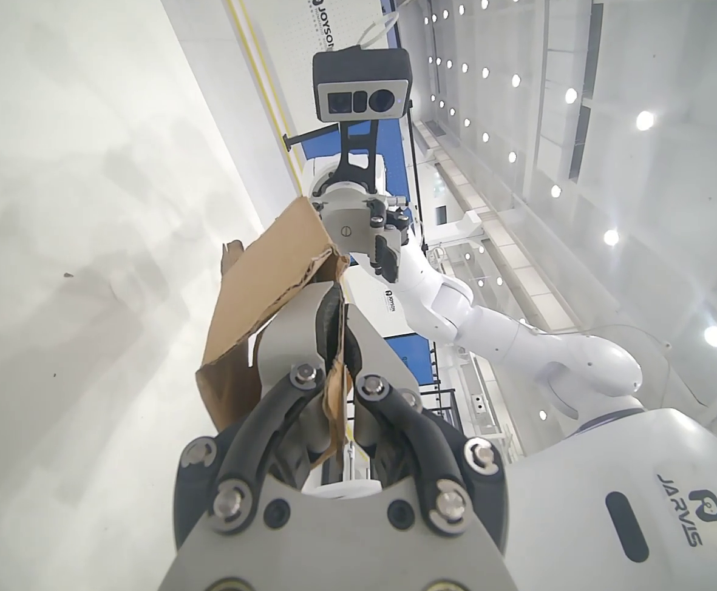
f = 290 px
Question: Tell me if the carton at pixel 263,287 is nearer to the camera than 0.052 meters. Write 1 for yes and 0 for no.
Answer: 0

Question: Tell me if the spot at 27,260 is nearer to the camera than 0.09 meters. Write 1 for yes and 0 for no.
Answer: 0

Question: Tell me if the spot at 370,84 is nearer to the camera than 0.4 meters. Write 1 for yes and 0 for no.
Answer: 1

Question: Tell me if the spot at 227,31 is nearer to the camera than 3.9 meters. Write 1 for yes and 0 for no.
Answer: 1

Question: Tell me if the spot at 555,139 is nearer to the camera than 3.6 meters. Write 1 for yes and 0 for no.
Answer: 0

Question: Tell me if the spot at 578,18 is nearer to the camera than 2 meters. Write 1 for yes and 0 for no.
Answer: 0

